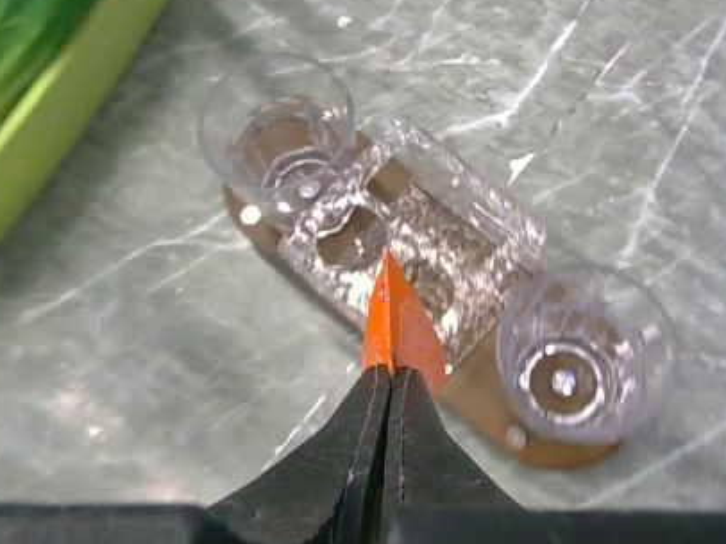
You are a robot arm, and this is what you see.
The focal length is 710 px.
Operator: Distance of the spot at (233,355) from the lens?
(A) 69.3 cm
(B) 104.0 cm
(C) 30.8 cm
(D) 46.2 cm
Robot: D
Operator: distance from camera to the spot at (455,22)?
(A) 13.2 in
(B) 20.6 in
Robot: B
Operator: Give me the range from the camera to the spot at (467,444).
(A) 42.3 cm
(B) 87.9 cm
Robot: A
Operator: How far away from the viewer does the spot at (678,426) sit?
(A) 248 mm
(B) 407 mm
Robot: B
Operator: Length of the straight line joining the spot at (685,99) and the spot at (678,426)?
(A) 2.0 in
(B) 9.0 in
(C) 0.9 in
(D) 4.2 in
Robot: B
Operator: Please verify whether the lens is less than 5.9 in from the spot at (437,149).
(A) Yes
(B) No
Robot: B
